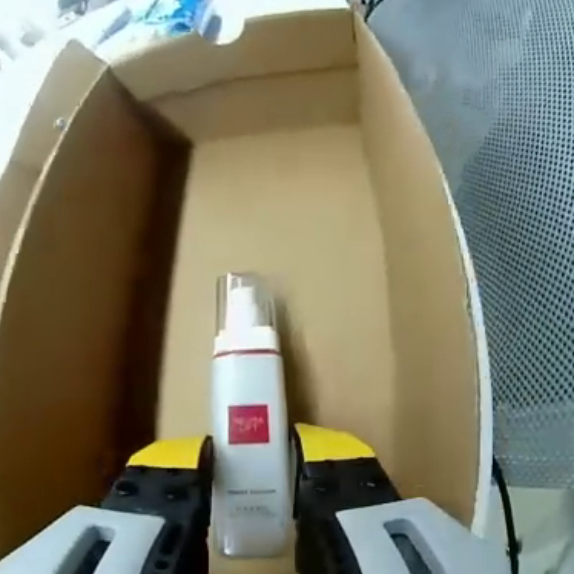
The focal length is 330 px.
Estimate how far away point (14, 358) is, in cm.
10.3
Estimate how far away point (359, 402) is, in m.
0.14
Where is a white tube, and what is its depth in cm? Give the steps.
Pixel: (249, 421)
Endpoints: (212, 415), (286, 415)
Apparent size = 286 - 212 = 74 px
Real size: about 2.6 cm
Depth = focal length * real size / apparent size = 330 * 2.6 / 74 = 11.6 cm
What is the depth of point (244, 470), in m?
0.10
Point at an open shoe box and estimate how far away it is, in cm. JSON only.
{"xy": [260, 209], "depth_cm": 19.2}
